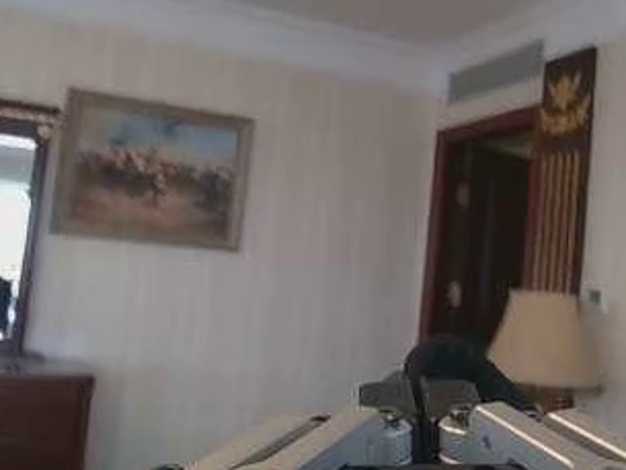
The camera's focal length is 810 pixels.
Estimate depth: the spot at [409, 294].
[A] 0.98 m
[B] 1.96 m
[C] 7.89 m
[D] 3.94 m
D
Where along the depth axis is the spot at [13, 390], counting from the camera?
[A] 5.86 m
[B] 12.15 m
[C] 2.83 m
C
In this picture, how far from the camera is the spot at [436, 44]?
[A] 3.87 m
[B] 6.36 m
A
